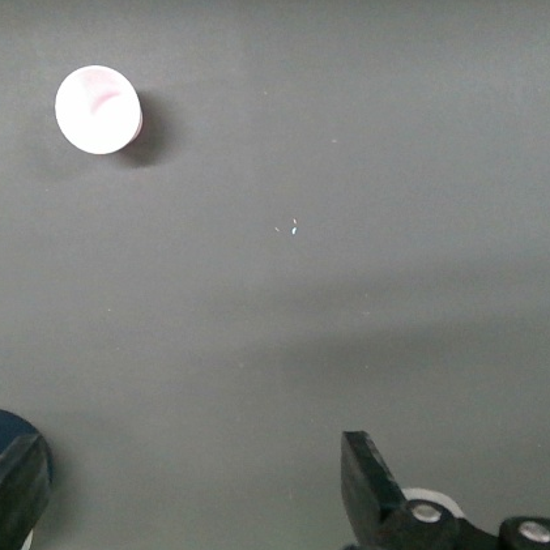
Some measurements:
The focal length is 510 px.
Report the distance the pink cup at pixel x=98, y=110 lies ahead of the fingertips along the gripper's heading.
0.338m or so.
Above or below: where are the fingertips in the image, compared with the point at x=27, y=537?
The fingertips appear above the point at x=27, y=537 in the image.
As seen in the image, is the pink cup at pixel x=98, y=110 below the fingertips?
No.
